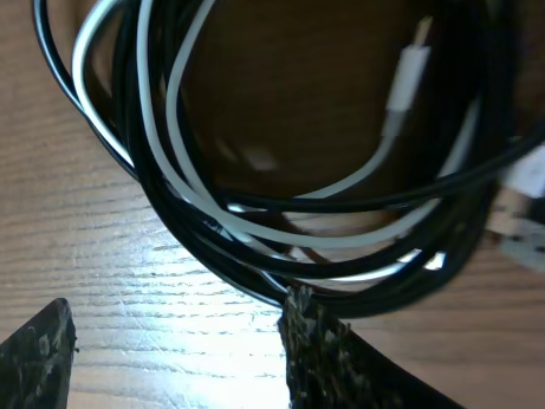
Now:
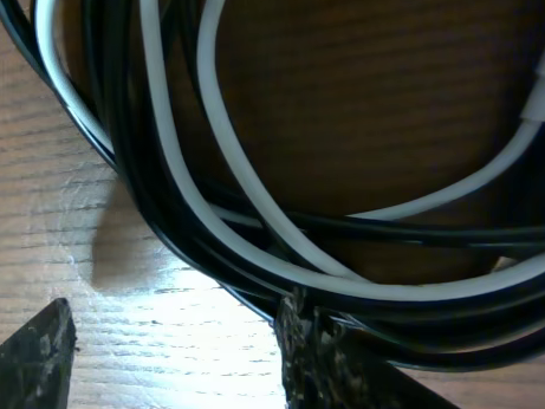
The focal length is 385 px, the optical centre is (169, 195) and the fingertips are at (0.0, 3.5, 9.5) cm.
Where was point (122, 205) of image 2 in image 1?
[128, 182]
